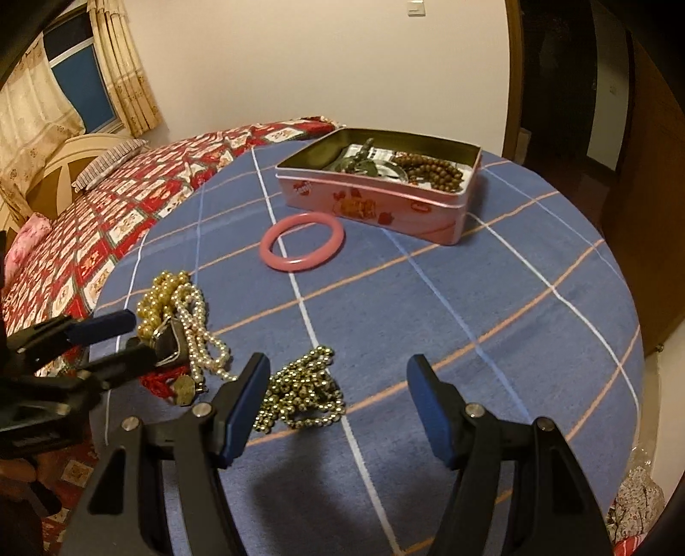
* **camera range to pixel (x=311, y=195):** 9.8 in
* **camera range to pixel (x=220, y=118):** 66.4 in
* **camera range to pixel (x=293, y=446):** 4.8 in
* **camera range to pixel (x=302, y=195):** 10.1 in
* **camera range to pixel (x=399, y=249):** 8.2 in
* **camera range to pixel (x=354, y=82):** 43.1 in
